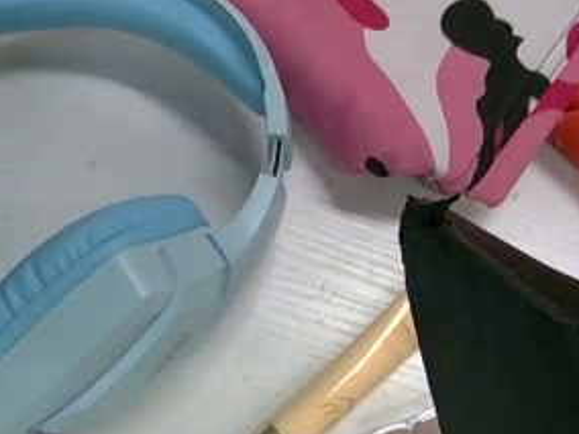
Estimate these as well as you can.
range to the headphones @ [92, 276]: 28 cm.
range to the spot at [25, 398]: 29 cm.
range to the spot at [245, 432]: 35 cm.
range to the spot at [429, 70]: 37 cm.
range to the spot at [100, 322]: 28 cm.
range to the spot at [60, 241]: 28 cm.
